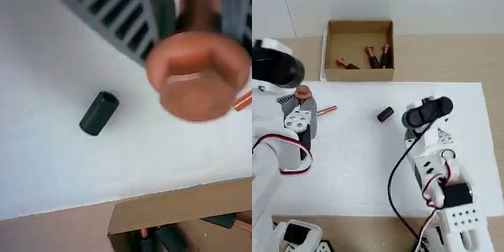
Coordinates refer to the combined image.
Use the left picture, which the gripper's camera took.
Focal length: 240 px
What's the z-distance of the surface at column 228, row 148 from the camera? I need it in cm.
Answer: 26.2 cm.
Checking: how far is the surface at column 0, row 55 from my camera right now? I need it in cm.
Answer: 26.7 cm.
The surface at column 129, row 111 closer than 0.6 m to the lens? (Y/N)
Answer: Y.
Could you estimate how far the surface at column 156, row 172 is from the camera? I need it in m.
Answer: 0.273 m.
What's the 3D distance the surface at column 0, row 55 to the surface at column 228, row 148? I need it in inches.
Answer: 10.7 in.
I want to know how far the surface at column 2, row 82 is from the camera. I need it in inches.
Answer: 11.0 in.
